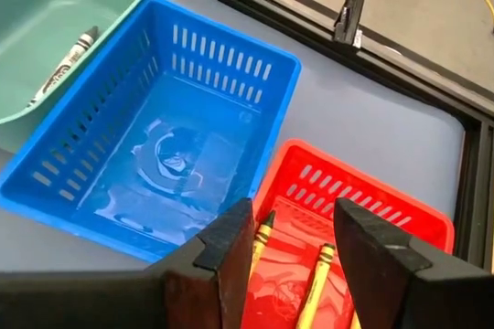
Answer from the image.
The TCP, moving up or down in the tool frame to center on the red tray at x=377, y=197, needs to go 3 centimeters down.
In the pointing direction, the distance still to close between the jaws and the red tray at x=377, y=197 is 7 centimeters.
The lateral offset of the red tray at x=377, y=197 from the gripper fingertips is 6 centimeters to the right.
